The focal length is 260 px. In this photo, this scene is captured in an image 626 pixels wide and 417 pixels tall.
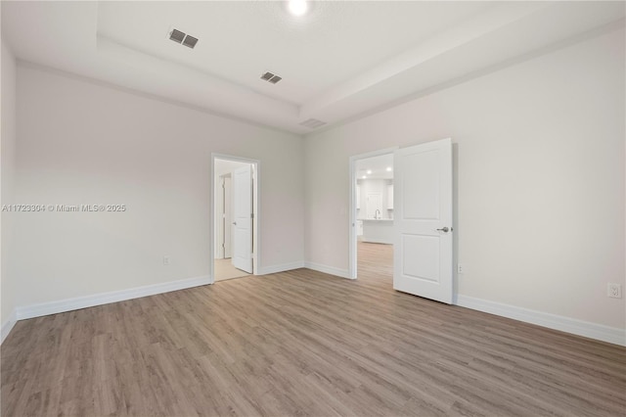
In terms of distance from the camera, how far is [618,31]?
2.41 meters

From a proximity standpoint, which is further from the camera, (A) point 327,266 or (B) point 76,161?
(A) point 327,266

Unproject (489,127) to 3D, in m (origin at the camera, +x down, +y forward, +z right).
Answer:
(-0.98, 3.15, 2.14)

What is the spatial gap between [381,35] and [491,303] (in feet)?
11.0

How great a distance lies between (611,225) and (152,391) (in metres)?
4.08

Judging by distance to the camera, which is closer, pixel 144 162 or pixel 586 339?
pixel 586 339

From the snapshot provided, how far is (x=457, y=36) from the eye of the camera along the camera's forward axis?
8.87 feet

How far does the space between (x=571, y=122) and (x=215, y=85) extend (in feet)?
13.9

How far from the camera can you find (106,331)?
8.75ft

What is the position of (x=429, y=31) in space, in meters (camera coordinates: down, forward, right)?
(-1.89, 2.79, 1.25)

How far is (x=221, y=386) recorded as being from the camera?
5.99ft

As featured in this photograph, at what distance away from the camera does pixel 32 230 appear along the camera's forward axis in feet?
9.98

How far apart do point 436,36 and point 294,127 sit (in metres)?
2.99

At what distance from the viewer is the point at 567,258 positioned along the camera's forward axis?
2.64 meters

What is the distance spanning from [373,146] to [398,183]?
34.8 inches

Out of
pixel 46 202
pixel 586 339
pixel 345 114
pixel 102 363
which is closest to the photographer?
pixel 102 363

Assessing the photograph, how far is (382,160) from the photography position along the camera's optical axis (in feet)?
26.4

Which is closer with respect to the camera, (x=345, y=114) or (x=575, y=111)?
(x=575, y=111)

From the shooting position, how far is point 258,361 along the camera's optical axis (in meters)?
2.13

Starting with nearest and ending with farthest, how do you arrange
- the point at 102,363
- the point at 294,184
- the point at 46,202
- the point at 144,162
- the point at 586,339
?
the point at 102,363 → the point at 586,339 → the point at 46,202 → the point at 144,162 → the point at 294,184

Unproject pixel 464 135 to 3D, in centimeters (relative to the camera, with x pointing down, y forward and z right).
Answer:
(-94, 337, 196)

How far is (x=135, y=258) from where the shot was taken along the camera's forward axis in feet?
12.1

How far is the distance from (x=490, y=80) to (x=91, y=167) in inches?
203
